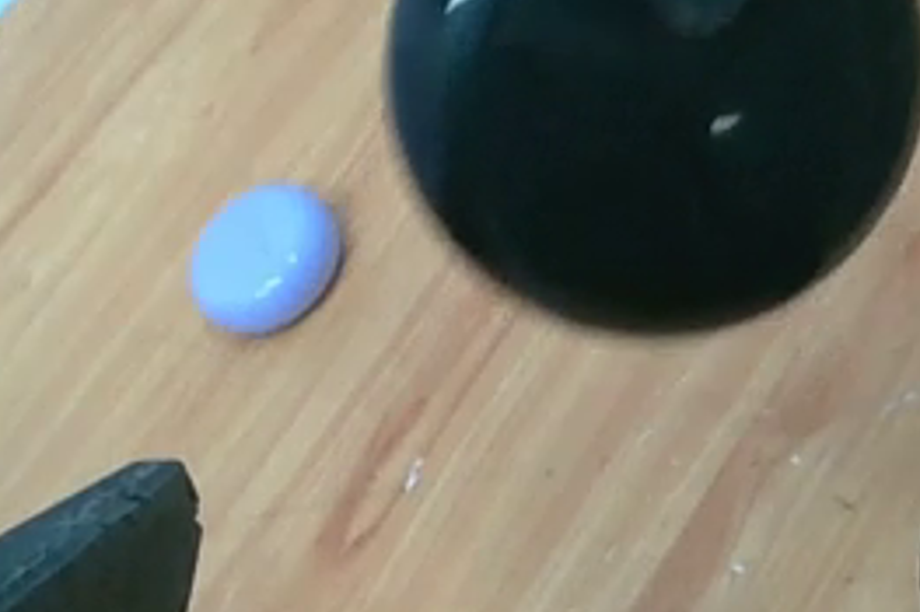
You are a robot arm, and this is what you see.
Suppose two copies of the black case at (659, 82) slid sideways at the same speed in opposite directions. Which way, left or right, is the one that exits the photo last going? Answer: left
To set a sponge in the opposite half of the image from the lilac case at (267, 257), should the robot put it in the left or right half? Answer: right
